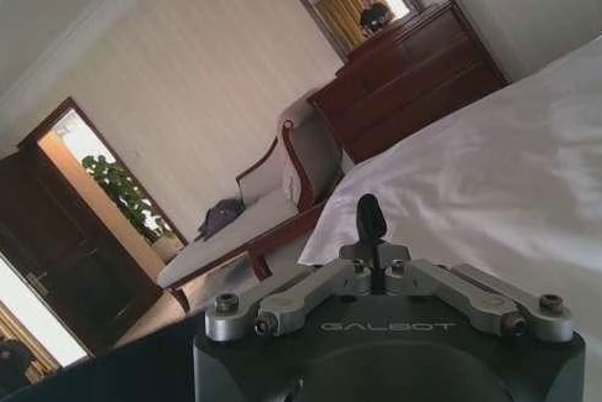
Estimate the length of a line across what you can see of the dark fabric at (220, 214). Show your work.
Physical size: about 41.7 cm
Edge pixels: (199, 230), (239, 201)
Size in the image = sqrt((239 - 199)^2 + (230 - 201)^2) = 49 px
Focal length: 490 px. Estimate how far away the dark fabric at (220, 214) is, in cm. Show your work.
Depth = focal length * physical size / size in the image = 490 * 41.7 / 49 = 417.0 cm
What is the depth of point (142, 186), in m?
4.49
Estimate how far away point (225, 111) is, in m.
4.00
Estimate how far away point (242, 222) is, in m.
3.68
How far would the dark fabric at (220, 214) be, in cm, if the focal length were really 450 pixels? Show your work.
Depth = focal length * physical size / size in the image = 450 * 41.7 / 49 = 383.0 cm
